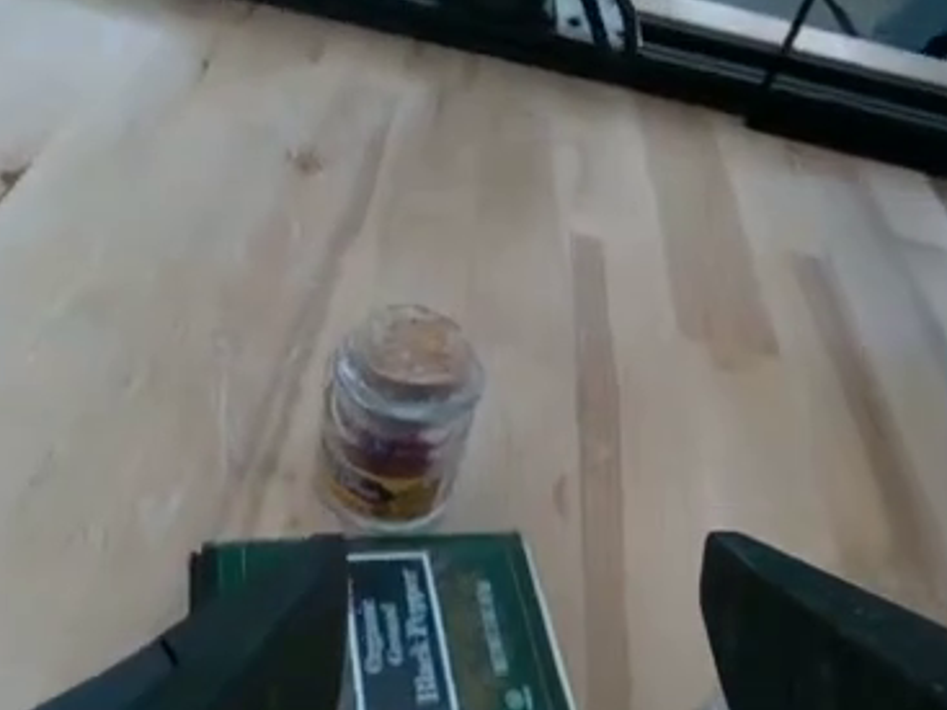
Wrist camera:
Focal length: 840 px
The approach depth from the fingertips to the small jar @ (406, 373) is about 10.2 cm.
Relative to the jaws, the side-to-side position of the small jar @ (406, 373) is 2.1 cm left.
